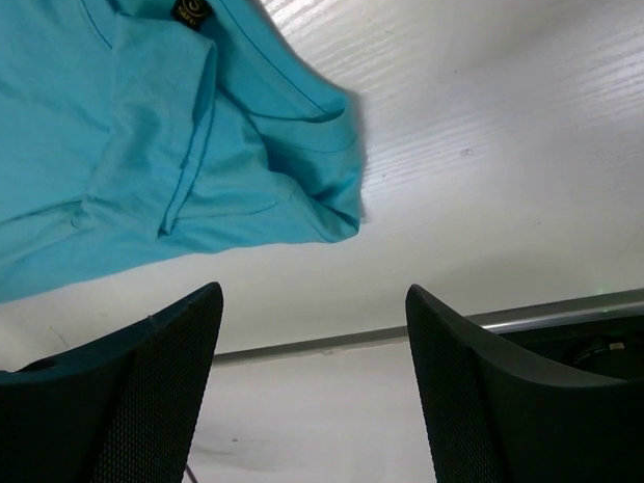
camera depth of point (82, 340) (metres): 0.495
farther target (point (622, 144), point (366, 295)): point (366, 295)
measured depth of point (66, 160) (metres): 0.297
straight-line distance point (366, 295) to point (622, 144) (metres): 0.180
est. distance point (82, 340) to point (314, 140) (metres): 0.432
